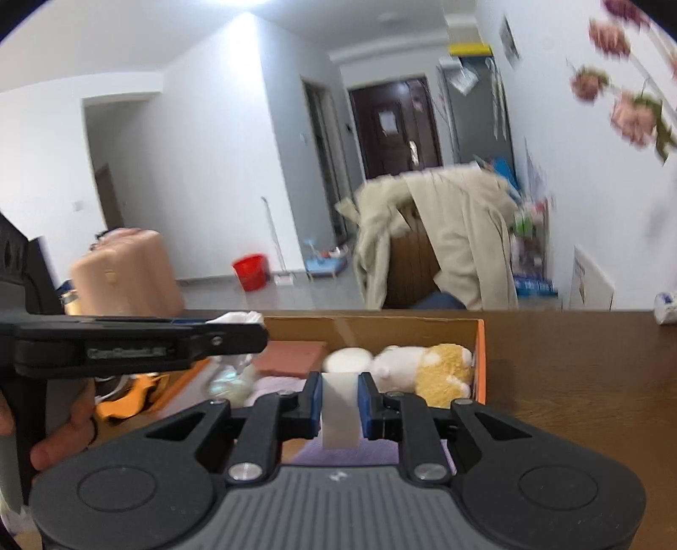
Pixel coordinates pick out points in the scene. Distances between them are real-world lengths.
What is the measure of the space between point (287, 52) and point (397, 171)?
2.369 meters

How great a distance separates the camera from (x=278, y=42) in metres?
2.318

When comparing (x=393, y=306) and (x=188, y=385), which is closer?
(x=188, y=385)

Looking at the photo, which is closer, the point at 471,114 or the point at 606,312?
the point at 606,312

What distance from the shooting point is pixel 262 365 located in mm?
413

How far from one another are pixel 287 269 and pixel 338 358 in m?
2.733

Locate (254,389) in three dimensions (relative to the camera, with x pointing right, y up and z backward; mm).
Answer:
(-103, -101, -359)

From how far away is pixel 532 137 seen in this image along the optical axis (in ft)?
4.844

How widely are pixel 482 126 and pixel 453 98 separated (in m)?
0.348

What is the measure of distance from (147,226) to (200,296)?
1362 mm

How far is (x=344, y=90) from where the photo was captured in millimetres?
3877

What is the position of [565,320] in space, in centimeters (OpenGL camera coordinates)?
(35.4, -2.5, -40.5)

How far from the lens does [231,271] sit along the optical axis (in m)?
3.299

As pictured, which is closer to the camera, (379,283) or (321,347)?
(321,347)

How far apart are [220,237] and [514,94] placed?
10.031 ft

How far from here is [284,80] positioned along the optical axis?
248.2 centimetres

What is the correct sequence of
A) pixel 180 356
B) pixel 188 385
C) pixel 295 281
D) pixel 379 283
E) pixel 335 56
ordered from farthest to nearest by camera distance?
pixel 335 56 > pixel 295 281 > pixel 379 283 > pixel 188 385 > pixel 180 356

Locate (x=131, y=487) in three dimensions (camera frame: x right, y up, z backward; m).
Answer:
(-0.040, -0.034, -0.042)

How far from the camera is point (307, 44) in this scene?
284.1cm

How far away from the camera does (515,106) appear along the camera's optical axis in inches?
68.18

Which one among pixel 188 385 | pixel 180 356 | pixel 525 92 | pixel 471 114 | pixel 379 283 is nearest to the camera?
pixel 180 356

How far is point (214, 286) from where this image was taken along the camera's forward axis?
339.0 centimetres

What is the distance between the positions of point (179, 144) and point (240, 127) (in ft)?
2.819
